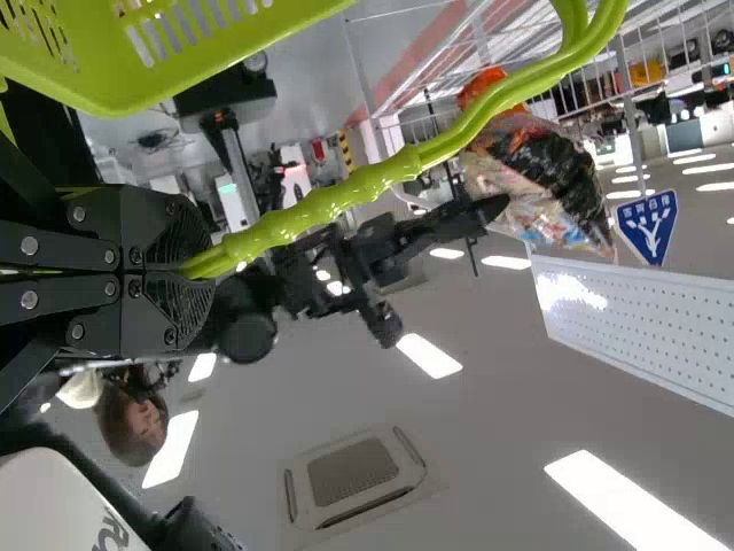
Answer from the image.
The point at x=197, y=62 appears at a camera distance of 349 millimeters.
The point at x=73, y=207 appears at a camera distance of 150 millimeters.
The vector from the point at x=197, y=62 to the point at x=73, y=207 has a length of 247 millimeters.
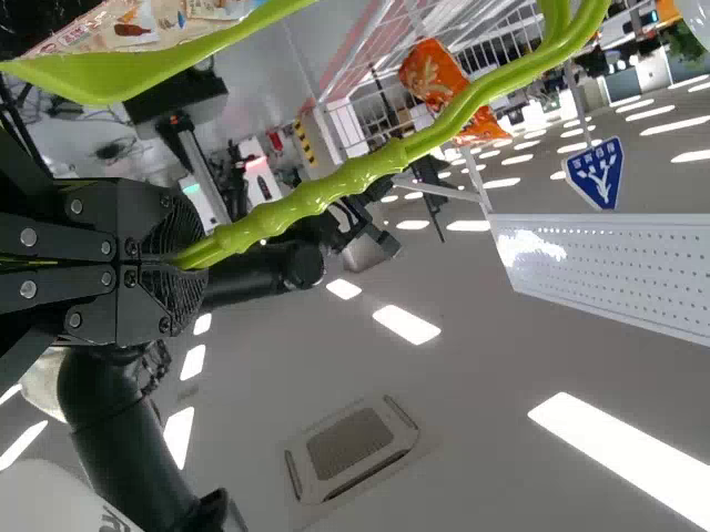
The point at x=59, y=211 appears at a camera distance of 137 millimeters.
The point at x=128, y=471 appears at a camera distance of 438 millimeters.
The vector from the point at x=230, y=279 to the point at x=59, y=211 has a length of 457 millimeters.
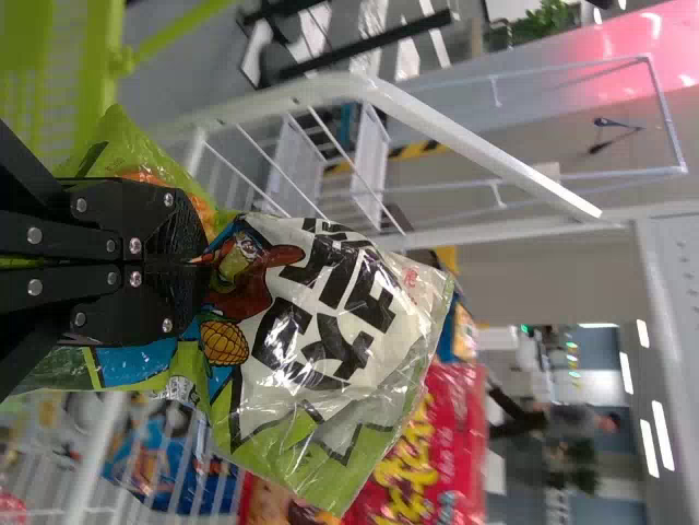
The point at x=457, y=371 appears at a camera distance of 417 millimeters.
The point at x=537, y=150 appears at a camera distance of 1816 millimeters.
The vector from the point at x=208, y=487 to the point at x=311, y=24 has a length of 2654 millimeters.
